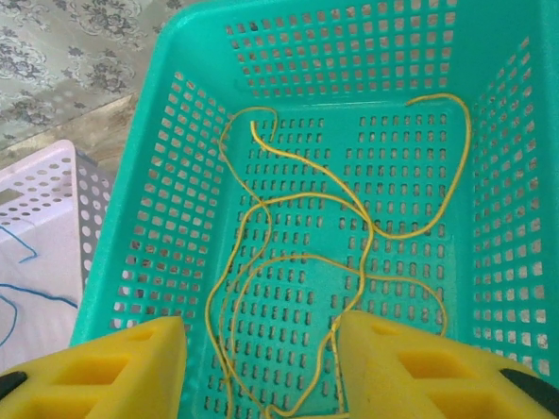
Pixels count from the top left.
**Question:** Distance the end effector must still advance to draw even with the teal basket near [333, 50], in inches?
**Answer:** 9.2 in

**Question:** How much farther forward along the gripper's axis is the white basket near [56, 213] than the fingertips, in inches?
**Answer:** 11.5 in

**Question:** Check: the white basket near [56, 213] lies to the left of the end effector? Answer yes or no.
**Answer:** Yes

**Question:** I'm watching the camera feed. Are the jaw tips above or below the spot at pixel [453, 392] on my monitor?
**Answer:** Above

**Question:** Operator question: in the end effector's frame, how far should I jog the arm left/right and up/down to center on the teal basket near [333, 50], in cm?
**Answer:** Right 5.8 cm and up 5.0 cm

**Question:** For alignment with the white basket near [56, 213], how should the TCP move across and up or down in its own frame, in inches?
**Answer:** Left 8.9 in and down 4.8 in

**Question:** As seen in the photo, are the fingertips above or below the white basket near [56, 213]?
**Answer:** Below

